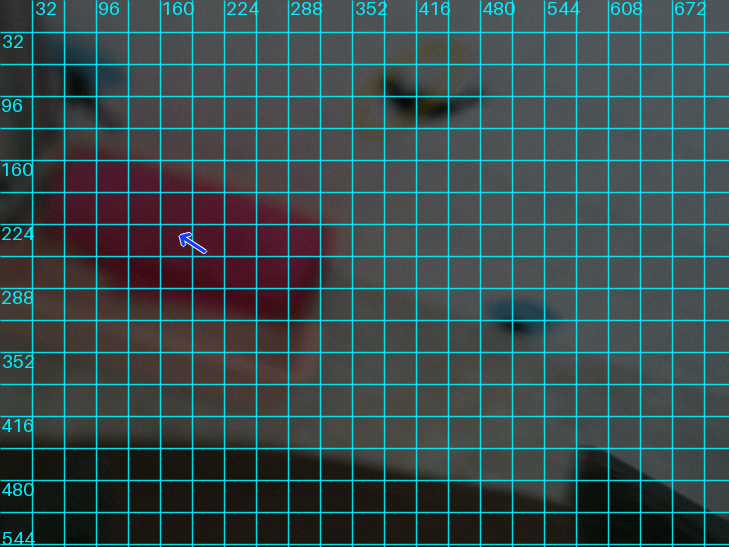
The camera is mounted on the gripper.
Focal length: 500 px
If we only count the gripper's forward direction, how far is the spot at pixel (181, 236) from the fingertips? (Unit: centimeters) 37.8 cm.
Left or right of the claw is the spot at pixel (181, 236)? Left.
